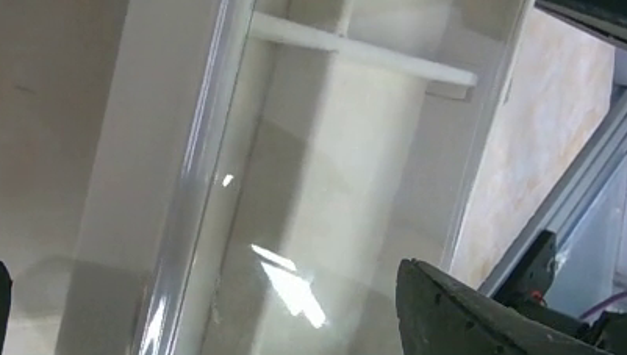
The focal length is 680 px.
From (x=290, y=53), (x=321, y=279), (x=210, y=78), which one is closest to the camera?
(x=210, y=78)

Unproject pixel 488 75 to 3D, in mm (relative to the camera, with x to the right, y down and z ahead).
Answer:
(54, -32, 228)

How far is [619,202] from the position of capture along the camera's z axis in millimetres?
837

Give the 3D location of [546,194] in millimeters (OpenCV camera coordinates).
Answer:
(200, 16, 632)

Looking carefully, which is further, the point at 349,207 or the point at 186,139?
the point at 349,207

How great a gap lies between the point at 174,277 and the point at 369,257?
117 mm

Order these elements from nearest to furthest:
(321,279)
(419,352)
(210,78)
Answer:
(210,78) → (419,352) → (321,279)

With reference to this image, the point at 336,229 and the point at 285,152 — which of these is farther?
the point at 336,229

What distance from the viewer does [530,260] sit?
2.051 ft

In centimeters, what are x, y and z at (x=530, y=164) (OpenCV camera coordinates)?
(17.0, -1.0, 57.5)

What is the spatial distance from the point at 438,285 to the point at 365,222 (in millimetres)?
93

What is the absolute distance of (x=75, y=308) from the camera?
0.427ft

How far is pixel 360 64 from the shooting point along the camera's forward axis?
0.648 ft

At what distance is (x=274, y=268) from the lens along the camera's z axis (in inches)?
7.69

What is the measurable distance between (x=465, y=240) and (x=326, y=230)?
0.32 m

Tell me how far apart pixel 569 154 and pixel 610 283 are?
0.34 meters

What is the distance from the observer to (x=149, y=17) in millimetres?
120

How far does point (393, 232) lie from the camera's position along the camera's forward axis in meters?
0.23

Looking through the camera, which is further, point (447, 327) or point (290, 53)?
point (290, 53)

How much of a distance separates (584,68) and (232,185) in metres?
0.50

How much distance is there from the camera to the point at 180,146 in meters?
0.12

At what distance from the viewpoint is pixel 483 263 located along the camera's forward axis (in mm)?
561

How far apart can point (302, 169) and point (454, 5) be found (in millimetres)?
76
